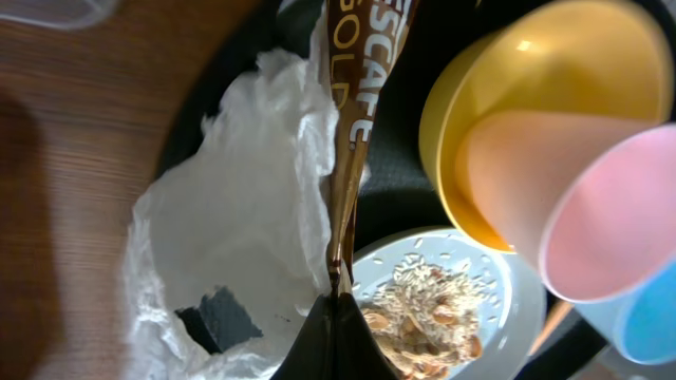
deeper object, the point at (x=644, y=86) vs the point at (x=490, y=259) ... the point at (x=490, y=259)
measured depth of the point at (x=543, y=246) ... 124 mm
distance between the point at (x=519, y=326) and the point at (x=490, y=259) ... 72 mm
